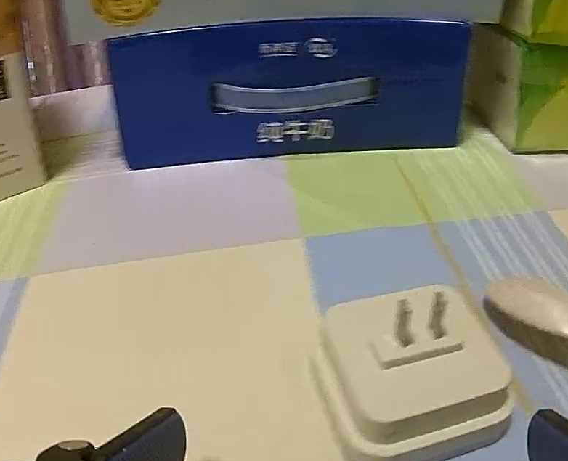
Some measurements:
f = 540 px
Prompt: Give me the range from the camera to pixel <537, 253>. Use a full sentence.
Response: The distance between the lens and pixel <537, 253> is 26.0 centimeters.

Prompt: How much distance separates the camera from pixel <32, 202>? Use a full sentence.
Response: From the look of it, pixel <32, 202> is 31.8 centimeters from the camera.

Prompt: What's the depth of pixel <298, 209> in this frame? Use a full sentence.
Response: The estimated depth of pixel <298, 209> from the camera is 29.8 centimeters.

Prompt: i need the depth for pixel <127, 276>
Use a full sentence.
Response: Seen from the camera, pixel <127, 276> lies at a depth of 25.6 centimeters.

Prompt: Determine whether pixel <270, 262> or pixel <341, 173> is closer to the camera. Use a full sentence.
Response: From the camera's viewpoint, the closer of pixel <270, 262> and pixel <341, 173> is pixel <270, 262>.

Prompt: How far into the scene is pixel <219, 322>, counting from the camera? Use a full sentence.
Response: The camera sees pixel <219, 322> at a depth of 22.9 centimeters.

